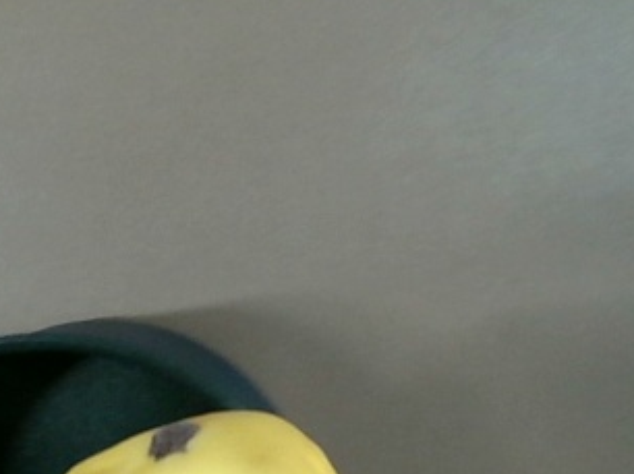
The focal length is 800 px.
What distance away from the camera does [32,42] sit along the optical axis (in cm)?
30.5

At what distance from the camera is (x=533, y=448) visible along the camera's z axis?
31.3 centimetres

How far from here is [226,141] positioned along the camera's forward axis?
0.308 meters

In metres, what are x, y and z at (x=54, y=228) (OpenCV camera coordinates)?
(-0.102, -0.003, 0.306)

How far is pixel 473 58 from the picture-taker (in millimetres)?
310

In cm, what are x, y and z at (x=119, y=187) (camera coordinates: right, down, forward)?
(-7.6, -1.9, 30.7)

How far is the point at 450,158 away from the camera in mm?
311

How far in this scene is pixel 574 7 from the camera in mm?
311

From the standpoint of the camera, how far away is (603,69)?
12.28 inches

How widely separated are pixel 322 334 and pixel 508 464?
89 millimetres

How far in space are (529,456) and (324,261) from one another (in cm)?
11.1

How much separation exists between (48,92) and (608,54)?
8.39 inches

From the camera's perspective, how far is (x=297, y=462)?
0.399ft

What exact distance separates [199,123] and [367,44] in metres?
0.070

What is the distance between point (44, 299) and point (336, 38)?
0.151 m

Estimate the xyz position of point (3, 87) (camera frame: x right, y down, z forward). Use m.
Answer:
(-0.121, -0.057, 0.305)

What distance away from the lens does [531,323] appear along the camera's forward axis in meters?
0.312

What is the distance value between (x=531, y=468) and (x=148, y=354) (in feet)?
0.550
